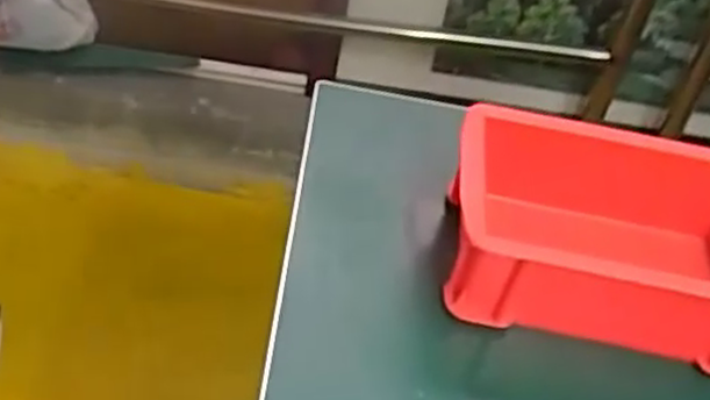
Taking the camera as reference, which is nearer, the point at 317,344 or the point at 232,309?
the point at 317,344

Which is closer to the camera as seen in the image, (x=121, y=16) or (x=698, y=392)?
(x=698, y=392)

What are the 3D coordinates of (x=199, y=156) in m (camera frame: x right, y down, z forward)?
(-0.286, -0.080, 1.580)

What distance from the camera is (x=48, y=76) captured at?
4.900 feet

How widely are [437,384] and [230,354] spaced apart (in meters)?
1.072

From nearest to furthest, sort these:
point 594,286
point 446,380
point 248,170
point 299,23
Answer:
point 594,286
point 446,380
point 299,23
point 248,170

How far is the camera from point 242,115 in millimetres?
1514

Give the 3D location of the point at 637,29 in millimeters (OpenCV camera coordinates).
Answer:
(433, -265, 1387)

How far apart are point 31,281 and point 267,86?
54.3 cm

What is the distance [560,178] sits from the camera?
45.1 centimetres

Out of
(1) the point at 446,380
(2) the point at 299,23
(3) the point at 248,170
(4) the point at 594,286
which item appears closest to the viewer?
(4) the point at 594,286

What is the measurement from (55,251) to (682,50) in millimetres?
1115

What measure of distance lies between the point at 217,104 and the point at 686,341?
1221mm

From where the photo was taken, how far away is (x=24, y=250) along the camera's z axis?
153.0cm

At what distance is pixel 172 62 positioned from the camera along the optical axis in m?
1.536

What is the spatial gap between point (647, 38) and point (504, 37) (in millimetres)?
226

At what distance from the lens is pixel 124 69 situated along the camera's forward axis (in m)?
1.521

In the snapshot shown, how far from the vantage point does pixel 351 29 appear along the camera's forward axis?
1421 mm

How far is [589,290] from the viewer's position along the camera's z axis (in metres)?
0.379

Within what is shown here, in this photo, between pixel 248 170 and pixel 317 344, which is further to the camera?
pixel 248 170

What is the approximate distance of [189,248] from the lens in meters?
1.511

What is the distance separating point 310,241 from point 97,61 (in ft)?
3.909

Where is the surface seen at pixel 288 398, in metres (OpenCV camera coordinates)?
(-0.034, 0.097, 0.442)
